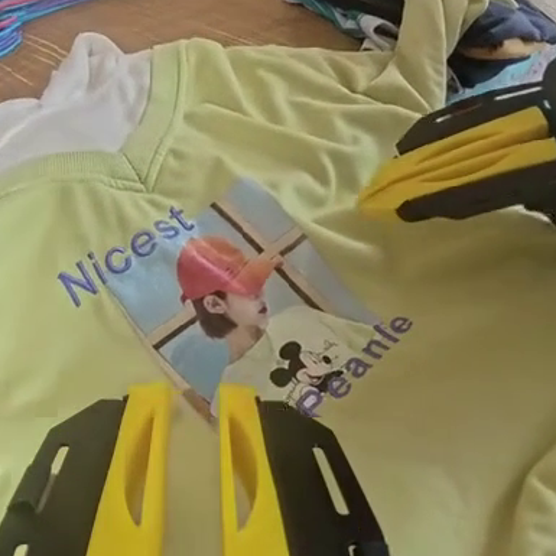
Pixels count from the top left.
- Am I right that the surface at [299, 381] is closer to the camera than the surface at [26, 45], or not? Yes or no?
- Yes
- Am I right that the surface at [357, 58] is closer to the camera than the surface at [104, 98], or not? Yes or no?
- No
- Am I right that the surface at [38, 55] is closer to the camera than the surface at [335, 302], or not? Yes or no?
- No
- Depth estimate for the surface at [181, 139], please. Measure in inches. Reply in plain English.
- About 11.3 in from the camera.
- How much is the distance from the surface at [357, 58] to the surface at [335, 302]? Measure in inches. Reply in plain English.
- Around 11.6 in, point to point.
